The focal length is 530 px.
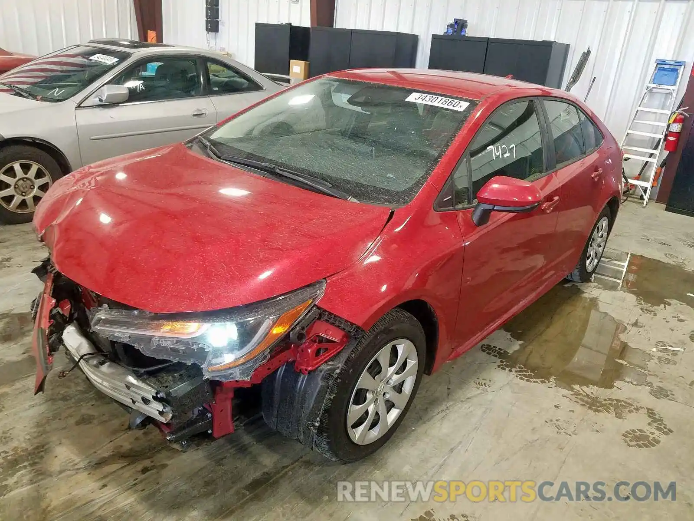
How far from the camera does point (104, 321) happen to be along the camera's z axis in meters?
1.63

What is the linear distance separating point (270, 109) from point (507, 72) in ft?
14.4

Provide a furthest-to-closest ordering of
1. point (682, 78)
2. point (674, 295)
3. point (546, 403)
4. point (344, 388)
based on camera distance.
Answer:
1. point (682, 78)
2. point (674, 295)
3. point (546, 403)
4. point (344, 388)

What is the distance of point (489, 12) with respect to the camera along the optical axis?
6.80 m

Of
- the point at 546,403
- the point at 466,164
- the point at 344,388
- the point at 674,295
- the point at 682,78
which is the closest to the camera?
the point at 344,388

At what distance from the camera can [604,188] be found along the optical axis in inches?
130

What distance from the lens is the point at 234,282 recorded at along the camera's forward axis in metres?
1.57

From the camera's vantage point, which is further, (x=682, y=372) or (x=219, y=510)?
(x=682, y=372)

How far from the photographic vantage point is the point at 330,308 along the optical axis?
1.66 m

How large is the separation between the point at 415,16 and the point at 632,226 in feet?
13.5

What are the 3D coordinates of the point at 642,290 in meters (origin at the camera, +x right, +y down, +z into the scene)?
(2.20, 0.22, 3.92)

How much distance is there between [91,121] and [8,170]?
682mm

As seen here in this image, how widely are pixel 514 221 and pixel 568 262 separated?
105 centimetres

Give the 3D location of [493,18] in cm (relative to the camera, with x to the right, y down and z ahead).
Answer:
(189, -312, 681)

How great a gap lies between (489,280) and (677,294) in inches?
94.5

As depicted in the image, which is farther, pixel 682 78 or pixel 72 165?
pixel 682 78

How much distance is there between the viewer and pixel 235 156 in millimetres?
2375

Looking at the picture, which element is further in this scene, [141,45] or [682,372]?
[141,45]

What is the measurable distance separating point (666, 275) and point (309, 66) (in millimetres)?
5577

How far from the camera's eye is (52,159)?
3.98 m

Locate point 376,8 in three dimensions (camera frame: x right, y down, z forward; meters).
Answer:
(0.43, -3.66, 7.67)

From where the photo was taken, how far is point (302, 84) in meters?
2.90

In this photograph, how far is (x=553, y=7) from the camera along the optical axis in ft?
21.1
